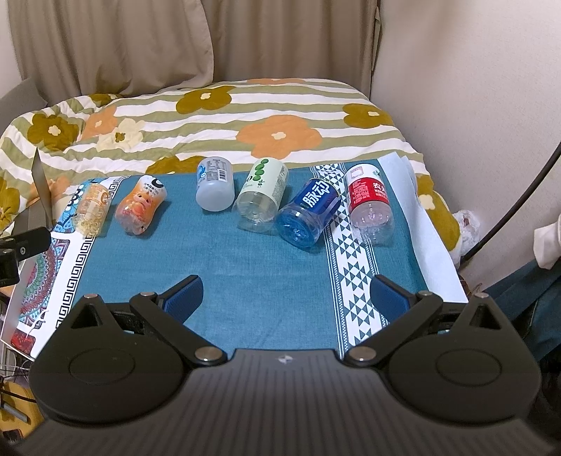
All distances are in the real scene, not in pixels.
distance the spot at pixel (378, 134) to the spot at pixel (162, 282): 0.80 metres
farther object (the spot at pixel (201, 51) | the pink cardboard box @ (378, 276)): not in view
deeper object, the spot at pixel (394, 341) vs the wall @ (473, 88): the wall @ (473, 88)
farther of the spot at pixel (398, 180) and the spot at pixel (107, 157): the spot at pixel (107, 157)
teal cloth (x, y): (245, 267)
